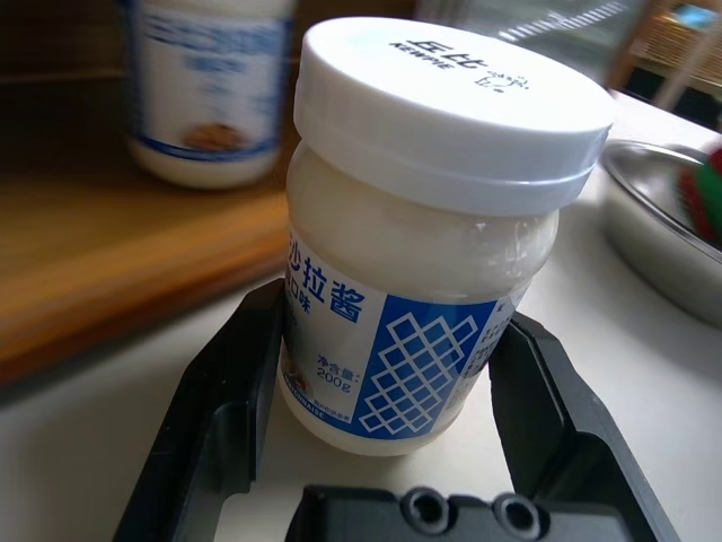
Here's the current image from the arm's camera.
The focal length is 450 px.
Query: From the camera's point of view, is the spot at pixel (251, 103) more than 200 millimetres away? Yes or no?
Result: no
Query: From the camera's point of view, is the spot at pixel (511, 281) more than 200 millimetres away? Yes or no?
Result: no
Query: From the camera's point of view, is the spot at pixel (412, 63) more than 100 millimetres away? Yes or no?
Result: no
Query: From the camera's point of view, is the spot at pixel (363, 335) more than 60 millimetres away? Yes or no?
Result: yes
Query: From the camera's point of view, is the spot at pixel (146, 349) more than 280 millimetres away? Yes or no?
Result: no
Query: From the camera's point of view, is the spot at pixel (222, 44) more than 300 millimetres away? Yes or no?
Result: no
